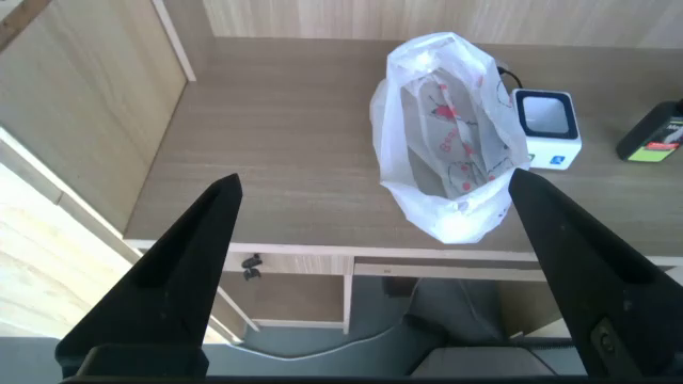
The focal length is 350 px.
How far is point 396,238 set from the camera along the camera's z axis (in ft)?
1.57

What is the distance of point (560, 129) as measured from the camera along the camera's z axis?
51.8 centimetres

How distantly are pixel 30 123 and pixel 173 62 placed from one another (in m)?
0.31

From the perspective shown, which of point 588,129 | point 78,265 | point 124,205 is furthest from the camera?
point 588,129

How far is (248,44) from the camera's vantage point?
28.11 inches

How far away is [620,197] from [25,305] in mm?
1116

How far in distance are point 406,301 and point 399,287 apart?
48 millimetres

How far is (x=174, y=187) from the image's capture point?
0.52 m

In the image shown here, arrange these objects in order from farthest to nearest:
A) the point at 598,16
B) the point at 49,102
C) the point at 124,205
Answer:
the point at 598,16 > the point at 124,205 > the point at 49,102

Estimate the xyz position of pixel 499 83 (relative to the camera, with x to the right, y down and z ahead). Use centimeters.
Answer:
(24.4, -17.8, 53.6)

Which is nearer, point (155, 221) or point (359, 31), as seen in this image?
point (155, 221)

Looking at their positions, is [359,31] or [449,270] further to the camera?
[359,31]

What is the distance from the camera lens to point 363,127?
593mm

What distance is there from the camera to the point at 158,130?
55.7 cm

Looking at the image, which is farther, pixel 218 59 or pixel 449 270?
pixel 218 59

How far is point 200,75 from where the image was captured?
0.66m

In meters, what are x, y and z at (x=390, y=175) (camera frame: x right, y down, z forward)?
(0.065, -0.032, 0.464)

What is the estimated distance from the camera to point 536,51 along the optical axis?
0.71 m

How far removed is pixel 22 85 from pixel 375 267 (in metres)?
0.48

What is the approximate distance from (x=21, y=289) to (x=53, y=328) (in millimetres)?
371

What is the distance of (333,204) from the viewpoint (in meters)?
0.51

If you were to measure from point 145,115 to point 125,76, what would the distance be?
6.6 cm

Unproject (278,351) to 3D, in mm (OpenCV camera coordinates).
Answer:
(-185, 451, 1058)
